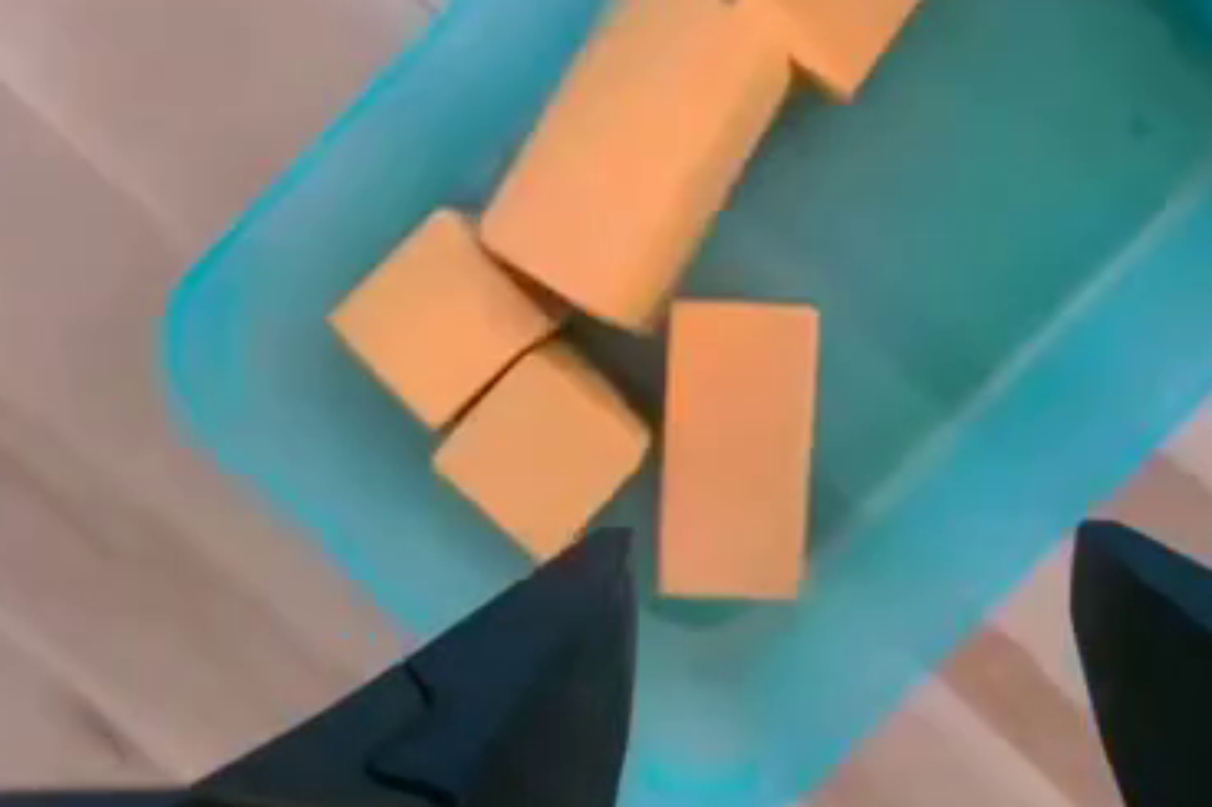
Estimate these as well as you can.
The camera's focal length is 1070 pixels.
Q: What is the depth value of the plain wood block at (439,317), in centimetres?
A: 20.0 cm.
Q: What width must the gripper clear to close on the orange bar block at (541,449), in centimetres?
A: I'd estimate 3.0 cm.
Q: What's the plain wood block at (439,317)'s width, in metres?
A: Around 0.031 m across.
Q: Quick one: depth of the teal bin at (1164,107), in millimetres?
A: 225 mm or so.
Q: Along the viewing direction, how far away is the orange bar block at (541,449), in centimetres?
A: It's 20.4 cm away.
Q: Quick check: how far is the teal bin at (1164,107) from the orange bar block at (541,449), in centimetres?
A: Roughly 14.6 cm.
